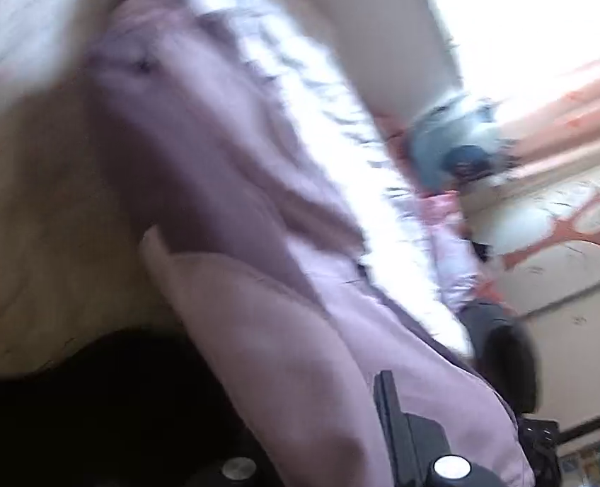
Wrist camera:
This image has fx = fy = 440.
In this picture, how far from the camera is the spot at (267, 44) (centimeters)? Roughly is fine. Reply in plain English. -> Depth: 93 cm.
In this picture, how far from the camera is the spot at (445, 150) (centimeters)? Roughly is fine. Reply in plain English. -> Depth: 165 cm.
In this picture, how far from the camera is the spot at (526, 106) (centimeters)? Roughly is fine. Reply in plain English. -> Depth: 150 cm.
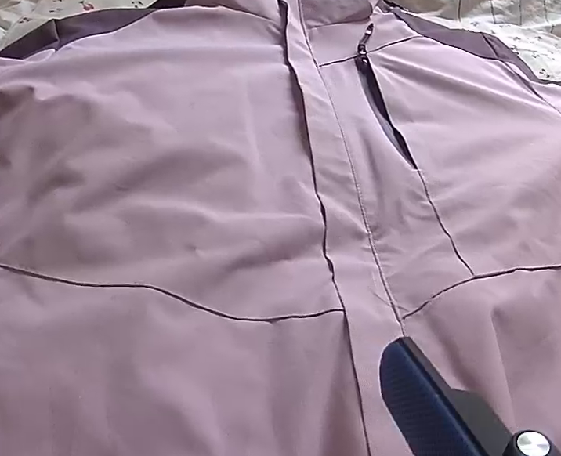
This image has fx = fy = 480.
In this picture, how far from the camera is the spot at (33, 127) (centimeters)? Roughly is fine. Reply in plain English. -> Depth: 25 cm.
In this picture, how far from the camera is the spot at (233, 124) (centimeters)? Roughly is fine. Reply in plain English. -> Depth: 30 cm.
In this picture, how far from the camera is the spot at (437, 329) (centimeters)? Roughly is fine. Reply in plain English. -> Depth: 21 cm.
